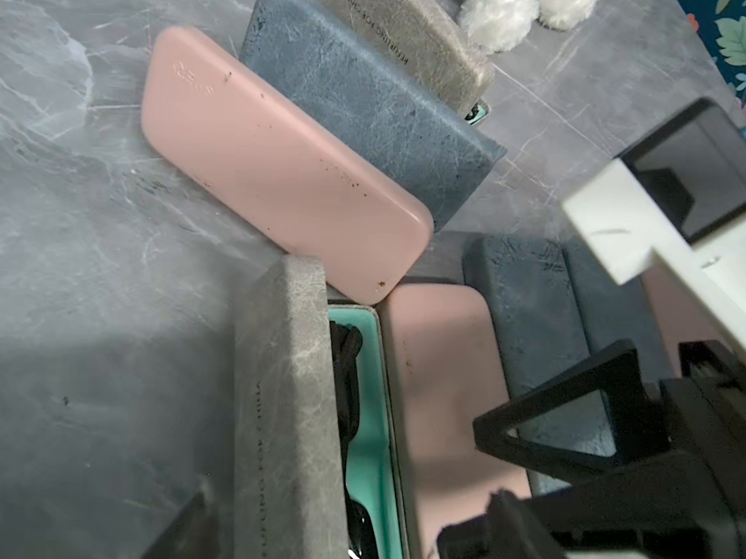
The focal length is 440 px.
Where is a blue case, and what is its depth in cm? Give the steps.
Position in the image: (353, 90)
Edge pixels: (252, 13), (473, 191)
Span in the image = √((473 - 252)² + (191 - 13)²) = 284 px
True span ≈ 16.2 cm
Distance = focal length × true span / span in the image = 440 × 16.2 / 284 = 25.1 cm
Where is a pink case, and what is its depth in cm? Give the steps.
Position in the image: (222, 125)
Edge pixels: (148, 68), (408, 269)
Span in the image = √((408 - 148)² + (269 - 68)²) = 329 px
True span ≈ 16.3 cm
Distance = focal length × true span / span in the image = 440 × 16.3 / 329 = 21.8 cm
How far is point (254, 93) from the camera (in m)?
0.209
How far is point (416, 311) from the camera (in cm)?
24.8
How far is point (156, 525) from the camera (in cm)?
19.9
